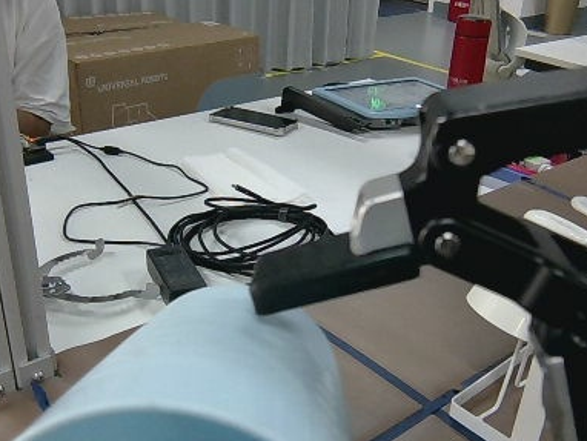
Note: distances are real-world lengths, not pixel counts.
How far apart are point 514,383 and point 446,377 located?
0.056 meters

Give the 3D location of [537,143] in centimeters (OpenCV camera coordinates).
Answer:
(4.8, -1.5, 14.1)

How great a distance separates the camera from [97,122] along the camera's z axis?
2908mm

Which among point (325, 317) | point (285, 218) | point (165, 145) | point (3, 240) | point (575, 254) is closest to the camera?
point (575, 254)

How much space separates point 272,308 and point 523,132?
64 mm

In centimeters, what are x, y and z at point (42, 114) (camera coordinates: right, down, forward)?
(-55.0, -23.2, 158.2)

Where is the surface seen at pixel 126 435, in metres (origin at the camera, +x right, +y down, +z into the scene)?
(-0.042, 0.054, 0.177)

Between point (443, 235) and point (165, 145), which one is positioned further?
point (165, 145)

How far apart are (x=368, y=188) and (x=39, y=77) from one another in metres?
1.547

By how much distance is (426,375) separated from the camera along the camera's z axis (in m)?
0.604

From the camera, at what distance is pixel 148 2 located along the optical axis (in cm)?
376.0

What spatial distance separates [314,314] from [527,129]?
0.554 metres

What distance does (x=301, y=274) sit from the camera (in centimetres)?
15.3

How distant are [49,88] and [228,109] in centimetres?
42.9

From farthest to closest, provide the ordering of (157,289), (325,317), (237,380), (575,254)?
(157,289) > (325,317) > (575,254) > (237,380)

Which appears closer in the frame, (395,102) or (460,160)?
(460,160)

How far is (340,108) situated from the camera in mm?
1410

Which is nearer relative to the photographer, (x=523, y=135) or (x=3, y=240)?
(x=523, y=135)

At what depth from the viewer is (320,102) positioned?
4.688 feet

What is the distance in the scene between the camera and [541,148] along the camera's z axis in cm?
14.1

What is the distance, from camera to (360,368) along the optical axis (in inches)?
23.97

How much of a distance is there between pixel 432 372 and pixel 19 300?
0.340m

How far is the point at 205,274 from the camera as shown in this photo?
869 millimetres
